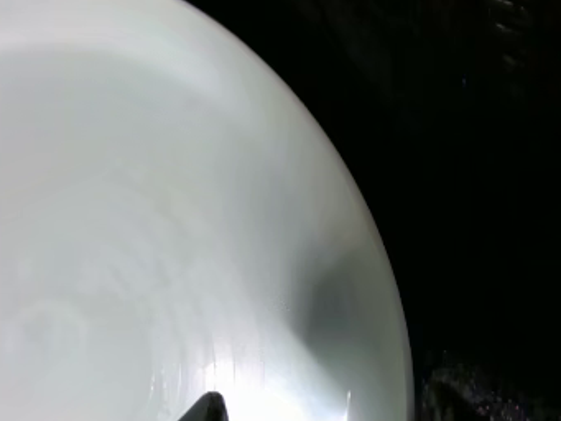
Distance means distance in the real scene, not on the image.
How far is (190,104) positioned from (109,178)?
27 mm

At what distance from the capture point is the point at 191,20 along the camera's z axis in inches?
4.58

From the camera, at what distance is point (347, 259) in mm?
110

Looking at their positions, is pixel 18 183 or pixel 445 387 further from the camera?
pixel 18 183

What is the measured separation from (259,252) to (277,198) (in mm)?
13

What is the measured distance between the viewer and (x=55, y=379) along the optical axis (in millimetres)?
131

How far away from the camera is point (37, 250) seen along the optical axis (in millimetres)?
133

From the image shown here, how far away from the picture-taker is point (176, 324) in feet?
0.403

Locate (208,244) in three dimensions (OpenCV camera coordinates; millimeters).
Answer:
(-16, 8, 122)

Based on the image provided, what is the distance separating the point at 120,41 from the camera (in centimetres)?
12.4

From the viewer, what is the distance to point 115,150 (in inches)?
5.04

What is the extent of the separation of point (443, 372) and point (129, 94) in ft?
0.310

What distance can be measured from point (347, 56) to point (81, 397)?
0.101 m

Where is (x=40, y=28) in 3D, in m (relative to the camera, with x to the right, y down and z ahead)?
(-0.056, -0.043, 0.131)

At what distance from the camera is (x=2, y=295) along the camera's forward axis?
0.137 metres

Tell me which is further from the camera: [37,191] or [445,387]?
[37,191]

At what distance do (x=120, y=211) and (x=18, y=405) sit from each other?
5.6 centimetres

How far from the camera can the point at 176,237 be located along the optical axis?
12.4 cm

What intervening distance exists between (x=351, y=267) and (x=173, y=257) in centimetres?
4.1

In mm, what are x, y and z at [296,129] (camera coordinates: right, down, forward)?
(4, -17, 113)
